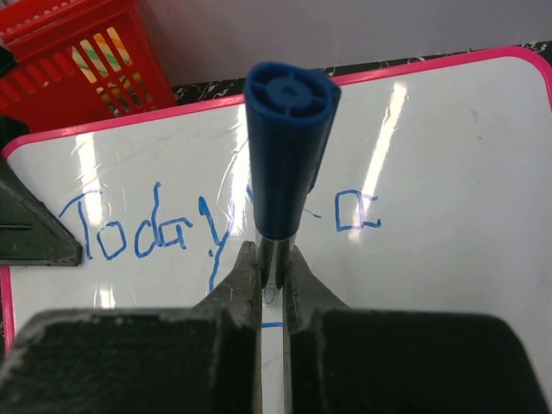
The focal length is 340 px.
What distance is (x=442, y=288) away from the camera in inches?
7.38

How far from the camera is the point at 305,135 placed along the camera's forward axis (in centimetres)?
4.7

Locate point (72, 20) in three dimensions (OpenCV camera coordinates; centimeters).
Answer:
(-20.4, -18.7, 32.8)

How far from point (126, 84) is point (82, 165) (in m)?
0.236

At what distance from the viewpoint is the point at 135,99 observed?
427 mm

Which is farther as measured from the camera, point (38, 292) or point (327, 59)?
point (327, 59)

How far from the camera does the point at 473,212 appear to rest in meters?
0.190

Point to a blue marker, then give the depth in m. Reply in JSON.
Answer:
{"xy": [289, 113], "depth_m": 0.046}

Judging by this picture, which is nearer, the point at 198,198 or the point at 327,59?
the point at 198,198

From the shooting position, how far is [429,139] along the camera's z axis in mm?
200

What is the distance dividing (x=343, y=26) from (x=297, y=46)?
0.084 meters

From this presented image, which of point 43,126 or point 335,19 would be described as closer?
point 43,126

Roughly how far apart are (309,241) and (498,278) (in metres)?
0.106

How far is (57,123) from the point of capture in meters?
0.397

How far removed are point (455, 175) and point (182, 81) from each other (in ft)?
2.113

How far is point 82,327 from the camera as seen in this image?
33mm

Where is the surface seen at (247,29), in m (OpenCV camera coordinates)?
(-0.056, -0.310, 0.574)

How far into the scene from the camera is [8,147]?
22.1cm
